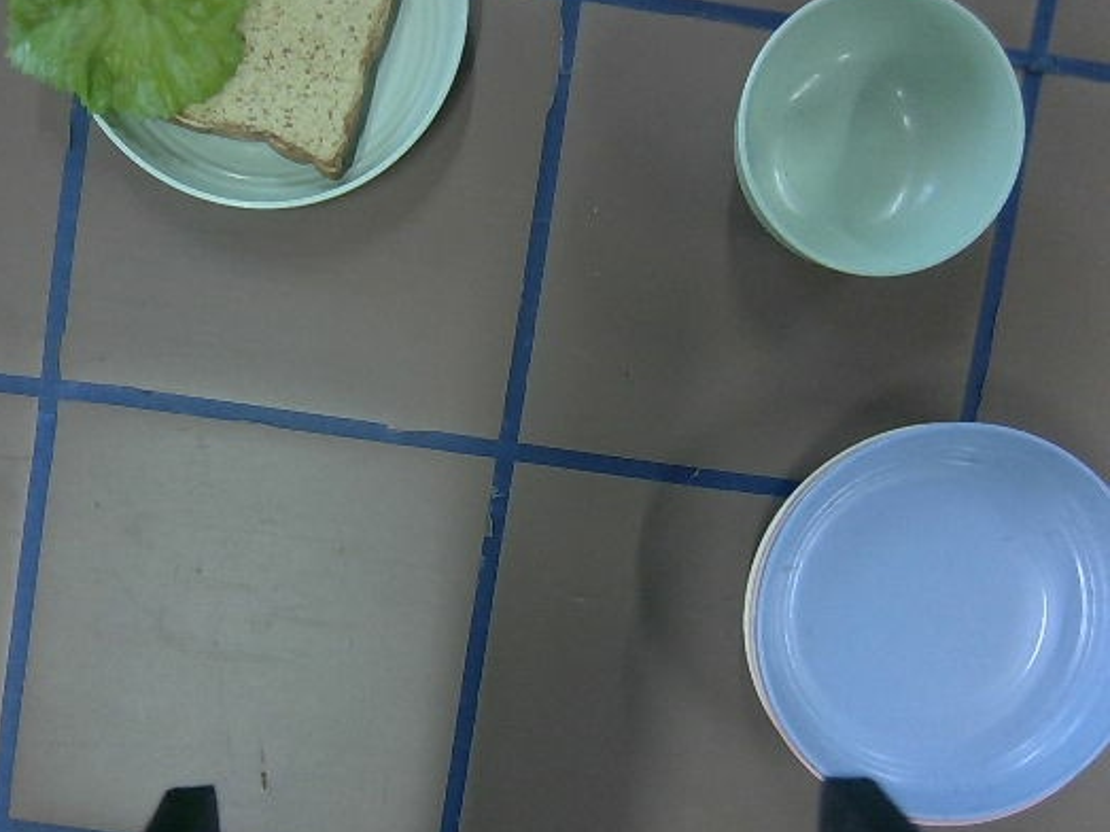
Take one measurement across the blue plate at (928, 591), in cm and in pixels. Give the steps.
Real size ≈ 20.4 cm
Edges: (927, 425), (927, 822)
Size in the image = 822 - 425 = 397 px
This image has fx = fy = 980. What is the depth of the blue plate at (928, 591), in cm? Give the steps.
Distance = focal length × real size / size in the image = 980 × 20.4 / 397 = 50.4 cm
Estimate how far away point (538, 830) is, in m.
0.537
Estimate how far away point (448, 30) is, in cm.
49.3
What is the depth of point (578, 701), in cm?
53.3
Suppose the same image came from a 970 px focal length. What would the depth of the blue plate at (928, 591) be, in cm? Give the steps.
Distance = focal length × real size / size in the image = 970 × 20.4 / 397 = 49.8 cm
